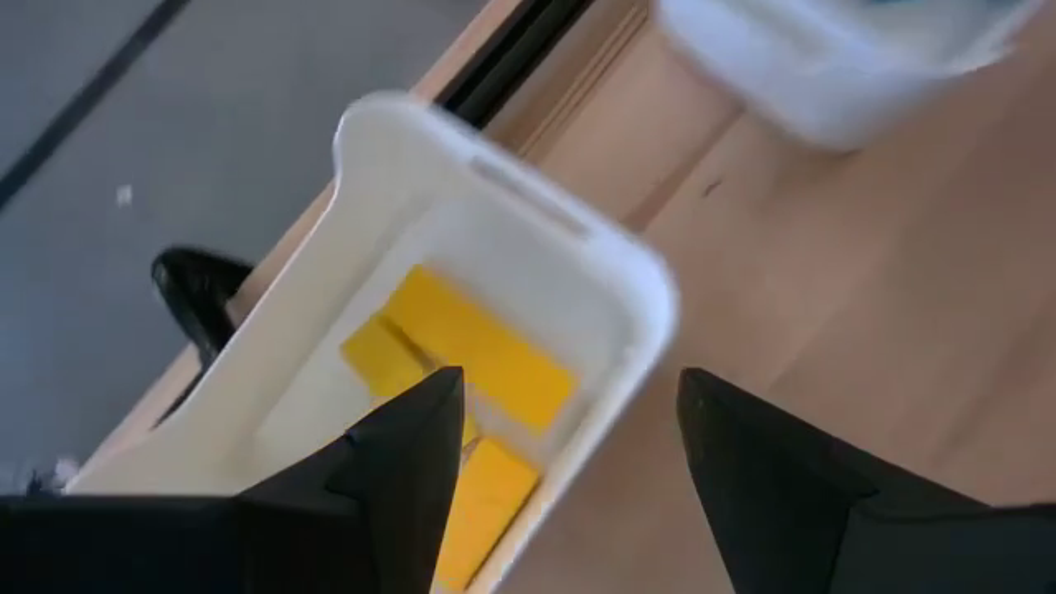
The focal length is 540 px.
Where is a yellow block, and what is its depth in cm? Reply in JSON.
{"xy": [459, 332], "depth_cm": 24.0}
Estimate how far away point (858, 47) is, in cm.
17.6
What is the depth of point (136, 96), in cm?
143.6
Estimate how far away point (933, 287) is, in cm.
23.1
